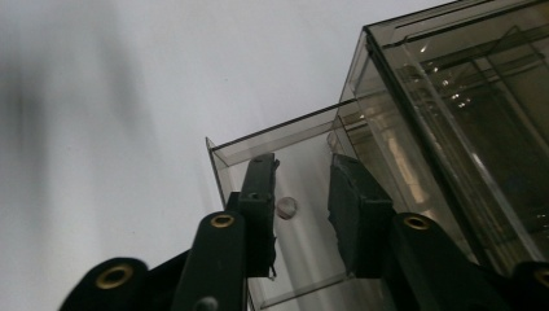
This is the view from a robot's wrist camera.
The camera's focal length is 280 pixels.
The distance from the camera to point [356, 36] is 23 centimetres.
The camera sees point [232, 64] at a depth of 23 centimetres.
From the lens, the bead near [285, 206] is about 18 centimetres away.
